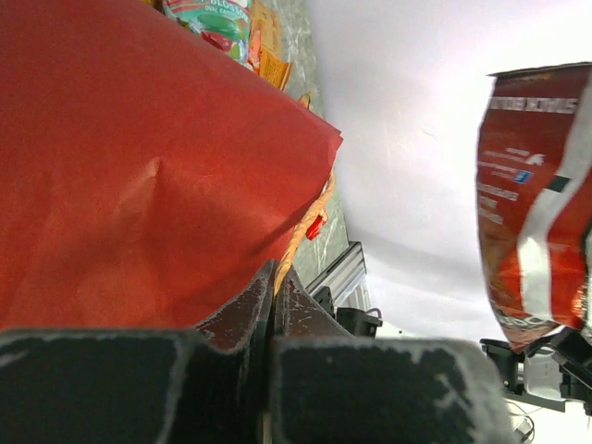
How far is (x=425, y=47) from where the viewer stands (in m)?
0.68

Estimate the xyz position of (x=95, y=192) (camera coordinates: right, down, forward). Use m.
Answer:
(-0.096, -0.015, 0.174)

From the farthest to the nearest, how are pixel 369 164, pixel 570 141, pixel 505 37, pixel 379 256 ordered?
pixel 379 256 > pixel 369 164 > pixel 505 37 > pixel 570 141

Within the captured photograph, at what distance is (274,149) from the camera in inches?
8.14

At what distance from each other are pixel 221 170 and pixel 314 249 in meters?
0.58

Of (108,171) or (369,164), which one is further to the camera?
(369,164)

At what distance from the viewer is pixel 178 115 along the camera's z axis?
19.5cm

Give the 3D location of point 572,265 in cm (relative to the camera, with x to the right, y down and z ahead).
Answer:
(15.1, 2.3, 19.5)

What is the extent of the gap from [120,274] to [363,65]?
0.71 m

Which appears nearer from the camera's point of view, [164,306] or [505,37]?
[164,306]

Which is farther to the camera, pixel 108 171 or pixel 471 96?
pixel 471 96

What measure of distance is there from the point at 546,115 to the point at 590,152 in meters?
0.04

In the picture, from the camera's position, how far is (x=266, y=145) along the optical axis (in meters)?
0.21

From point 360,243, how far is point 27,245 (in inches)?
32.31

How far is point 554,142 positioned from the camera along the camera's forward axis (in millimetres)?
206

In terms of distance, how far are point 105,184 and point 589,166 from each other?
0.25 meters

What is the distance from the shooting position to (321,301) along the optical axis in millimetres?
755

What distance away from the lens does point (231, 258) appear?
18.2 centimetres

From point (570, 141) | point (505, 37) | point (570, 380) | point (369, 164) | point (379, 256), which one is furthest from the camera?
point (379, 256)

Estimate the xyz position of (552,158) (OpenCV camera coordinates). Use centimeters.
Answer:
(14.8, -3.8, 20.6)

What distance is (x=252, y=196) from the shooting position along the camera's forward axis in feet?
0.63

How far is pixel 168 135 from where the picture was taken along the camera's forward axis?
19.0 centimetres

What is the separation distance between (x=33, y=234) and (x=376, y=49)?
0.73 meters
